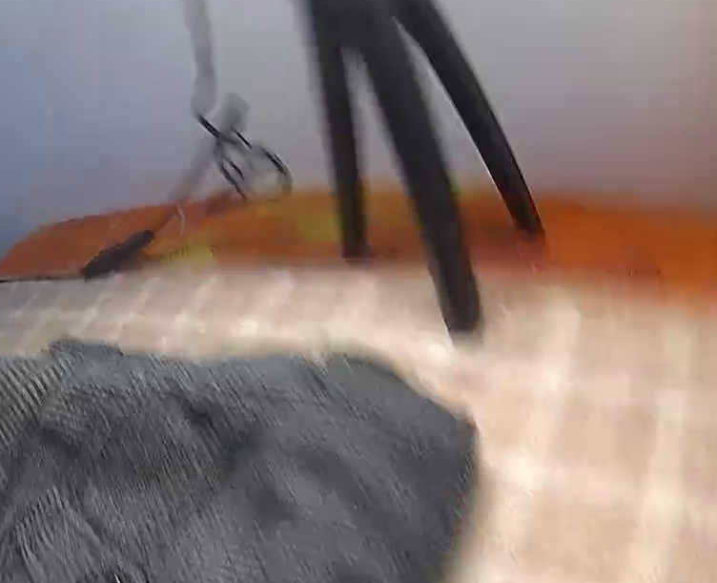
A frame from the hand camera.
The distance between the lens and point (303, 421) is 16 cm.
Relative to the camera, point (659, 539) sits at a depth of 15 cm.
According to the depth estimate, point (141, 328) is 31 cm from the camera.
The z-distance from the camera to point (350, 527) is 15 cm.
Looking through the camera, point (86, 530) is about 17 cm away.
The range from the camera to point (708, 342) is 21 cm.
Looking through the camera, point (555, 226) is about 28 cm away.
